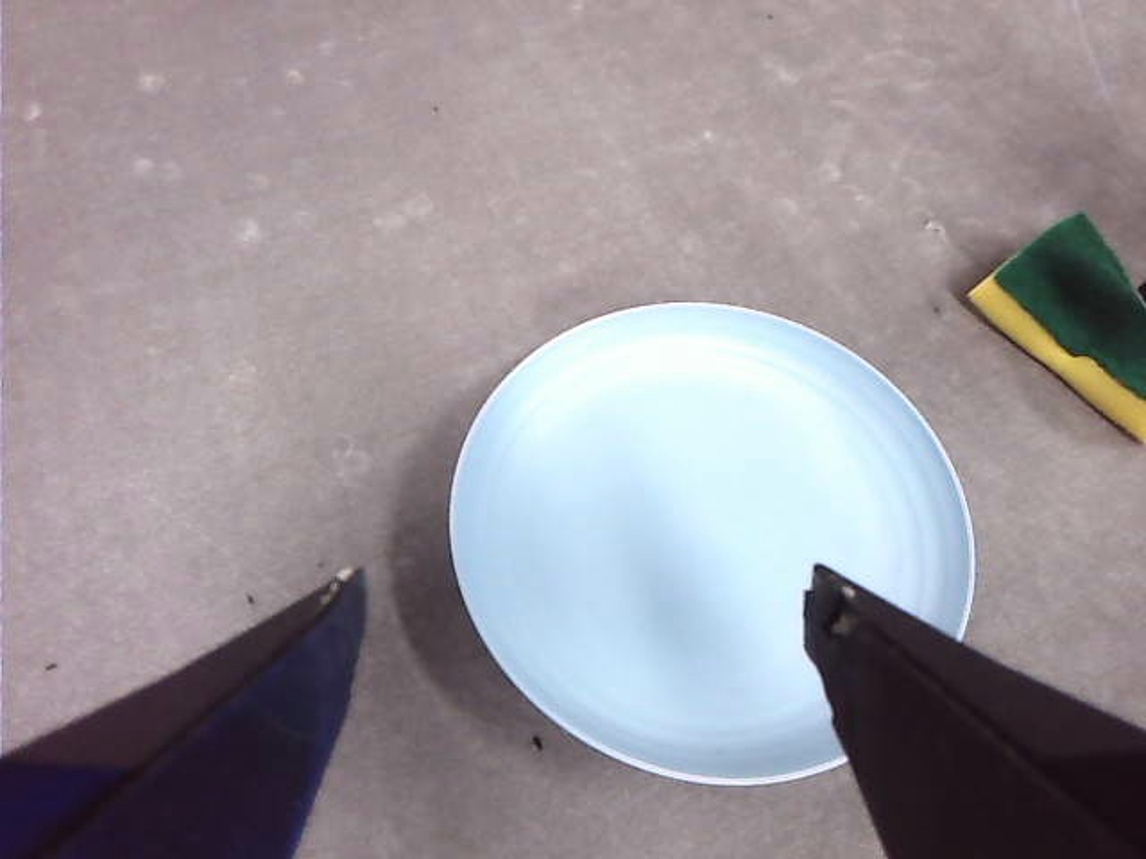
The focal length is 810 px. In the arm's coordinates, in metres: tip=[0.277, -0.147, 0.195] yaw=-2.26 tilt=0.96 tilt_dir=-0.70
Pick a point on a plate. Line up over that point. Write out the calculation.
Plate: at (658, 475)
Going straight down, the gripper lands at: (579, 809)
Offset right in the image ~ 0.034 m
Offset up in the image ~ 0.129 m
Image right, in the arm's axes = (cos(yaw), sin(yaw)) = (cos(-2.26), sin(-2.26)) = (-0.636, -0.772)
Image up, in the arm's axes = (-sin(yaw), cos(yaw)) = (0.772, -0.636)
Move = offset right * image right + offset up * image up = 0.034 * (-0.636, -0.772) + 0.129 * (0.772, -0.636) = (0.078, -0.108) m
Goal = tip + move = (0.277, -0.147) + (0.078, -0.108) = (0.355, -0.255) m
Distance to move = sqrt(0.078**2 + (-0.108)**2) = 0.133 m
Lined up to begin with (within 0.02 m)? 0.133 >= 0.02, so no
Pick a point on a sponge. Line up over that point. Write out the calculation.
Sponge: at (1064, 299)
Going straight down, the gripper lands at: (579, 809)
Offset right in the image ~ 0.220 m
Offset up in the image ~ 0.206 m
Image right, in the arm's axes = (cos(yaw), sin(yaw)) = (cos(-2.26), sin(-2.26)) = (-0.636, -0.772)
Image up, in the arm's axes = (-sin(yaw), cos(yaw)) = (0.772, -0.636)
Move = offset right * image right + offset up * image up = 0.220 * (-0.636, -0.772) + 0.206 * (0.772, -0.636) = (0.019, -0.301) m
Goal = tip + move = (0.277, -0.147) + (0.019, -0.301) = (0.296, -0.448) m
Distance to move = sqrt(0.019**2 + (-0.301)**2) = 0.302 m
Lined up to begin with (within 0.02 m)? 0.302 >= 0.02, so no
